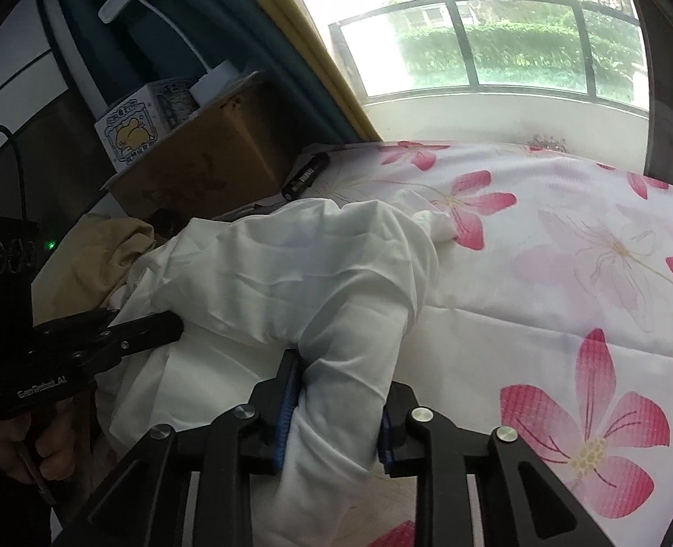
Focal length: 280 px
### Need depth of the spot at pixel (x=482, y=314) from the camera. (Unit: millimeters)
141 millimeters

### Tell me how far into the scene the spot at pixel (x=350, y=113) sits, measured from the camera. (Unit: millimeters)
322 millimeters

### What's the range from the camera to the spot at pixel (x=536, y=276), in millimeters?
142 millimeters

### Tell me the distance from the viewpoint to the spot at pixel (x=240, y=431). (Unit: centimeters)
6.6 centimeters

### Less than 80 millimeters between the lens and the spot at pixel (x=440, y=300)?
No

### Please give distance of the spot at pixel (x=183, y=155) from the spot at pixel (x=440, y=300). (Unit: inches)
12.7 inches

